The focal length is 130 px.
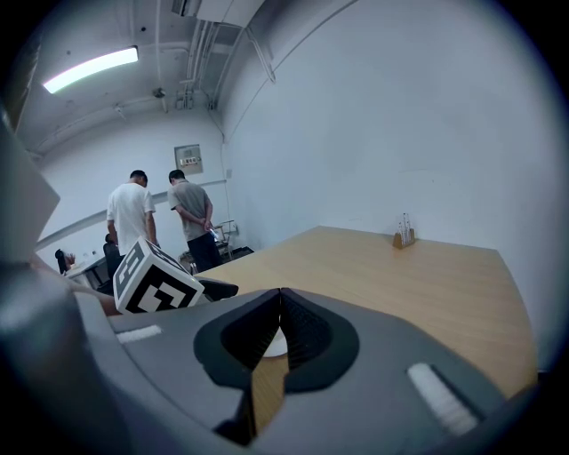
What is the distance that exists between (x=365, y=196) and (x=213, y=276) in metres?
0.798

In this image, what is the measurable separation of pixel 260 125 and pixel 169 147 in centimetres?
169.1

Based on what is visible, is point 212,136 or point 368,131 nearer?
point 368,131

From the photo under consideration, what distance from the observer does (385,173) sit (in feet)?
1.635

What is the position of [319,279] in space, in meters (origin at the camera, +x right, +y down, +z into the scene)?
(0.110, 0.167, 0.391)

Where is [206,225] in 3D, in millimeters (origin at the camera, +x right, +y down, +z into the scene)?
(-765, -2, 1228)

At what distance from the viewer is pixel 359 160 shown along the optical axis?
1.878 ft

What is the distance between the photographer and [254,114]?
111.3cm

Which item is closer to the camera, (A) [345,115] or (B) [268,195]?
(A) [345,115]

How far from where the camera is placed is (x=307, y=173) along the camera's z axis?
867mm

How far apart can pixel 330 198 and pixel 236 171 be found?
62.46 inches

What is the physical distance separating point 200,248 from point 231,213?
117.5 cm

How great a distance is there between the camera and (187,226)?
1.164 m

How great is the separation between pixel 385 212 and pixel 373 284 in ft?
1.325

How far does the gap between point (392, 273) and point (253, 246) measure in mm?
2015

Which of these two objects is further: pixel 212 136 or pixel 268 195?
pixel 212 136

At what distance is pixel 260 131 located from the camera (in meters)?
1.135

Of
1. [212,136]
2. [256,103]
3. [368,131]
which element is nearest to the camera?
[368,131]

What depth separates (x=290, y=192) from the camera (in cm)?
106.0

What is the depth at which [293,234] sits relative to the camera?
118.6cm

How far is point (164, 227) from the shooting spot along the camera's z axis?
1745 mm

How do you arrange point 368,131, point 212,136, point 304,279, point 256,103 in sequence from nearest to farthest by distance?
point 304,279 → point 368,131 → point 256,103 → point 212,136

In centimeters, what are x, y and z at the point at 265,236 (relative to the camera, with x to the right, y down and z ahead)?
(-23.5, 14.3, 168.5)
